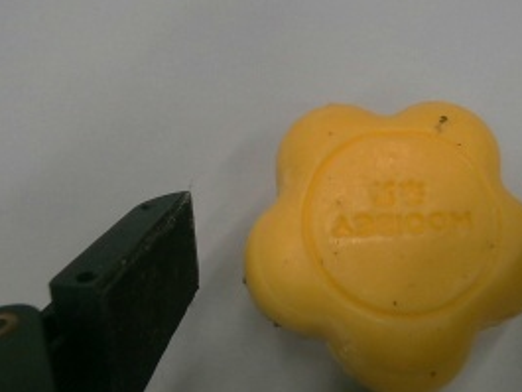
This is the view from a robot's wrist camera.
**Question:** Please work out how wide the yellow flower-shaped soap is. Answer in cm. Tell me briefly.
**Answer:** Around 5.9 cm across.

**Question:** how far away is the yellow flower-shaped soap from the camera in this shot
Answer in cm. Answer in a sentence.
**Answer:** It's 8.2 cm away.

